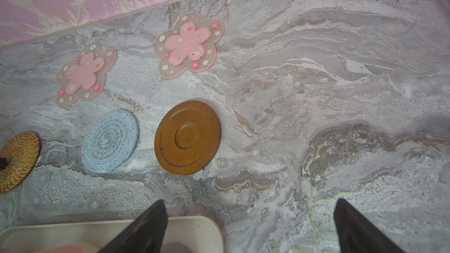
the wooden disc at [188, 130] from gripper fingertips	0.213 meters
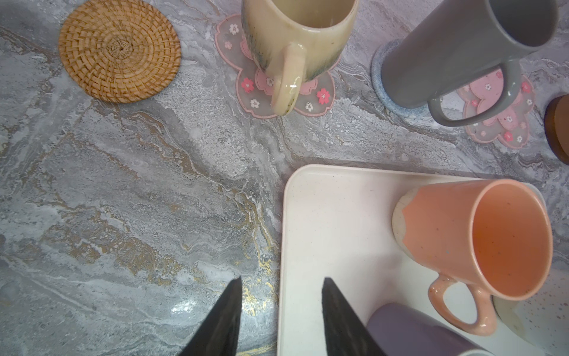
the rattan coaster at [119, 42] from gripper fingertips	0.265 meters
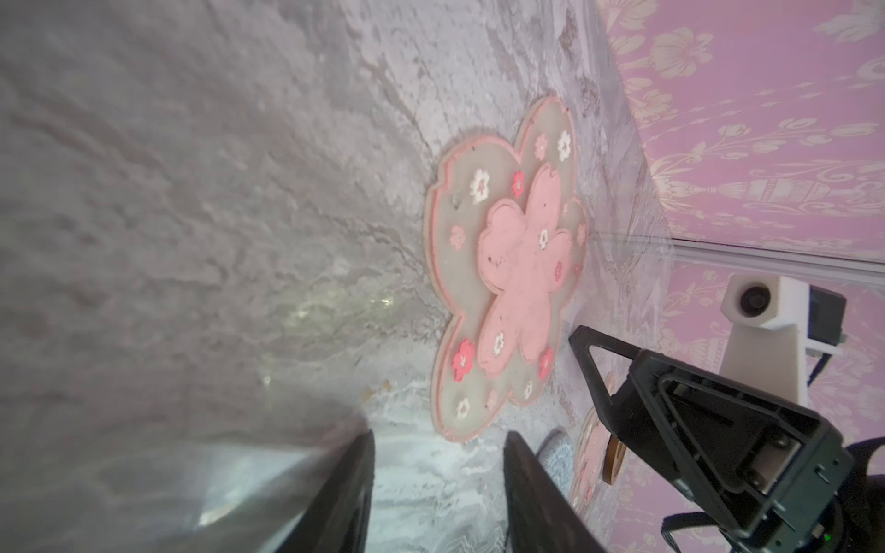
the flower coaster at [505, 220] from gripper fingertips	0.087 meters
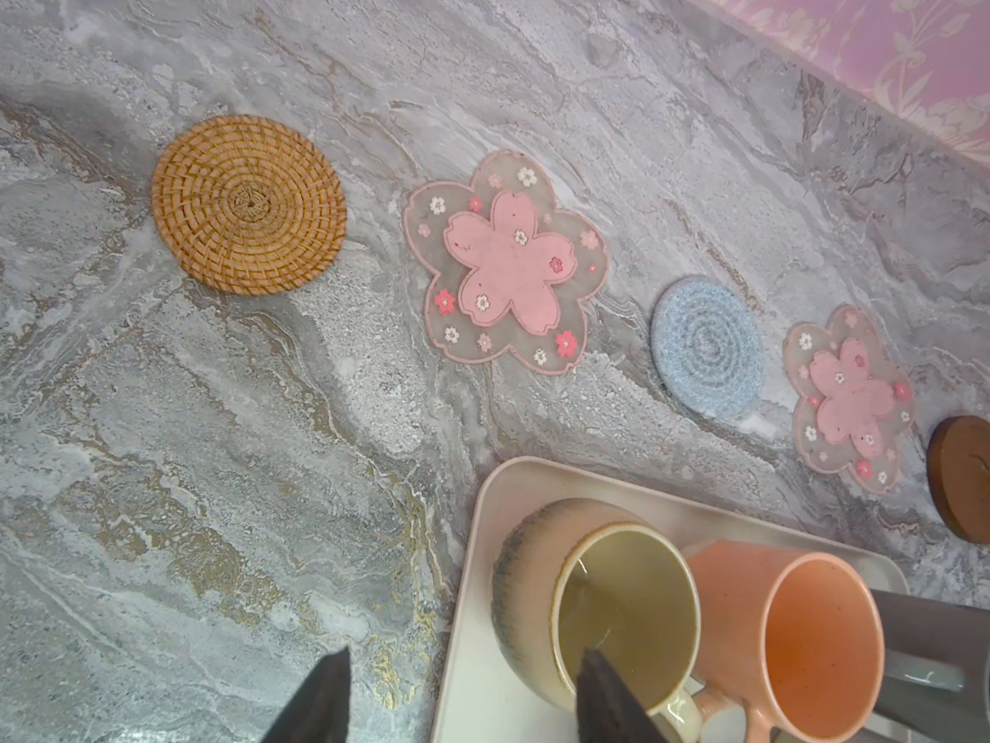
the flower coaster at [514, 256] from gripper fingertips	0.291 meters
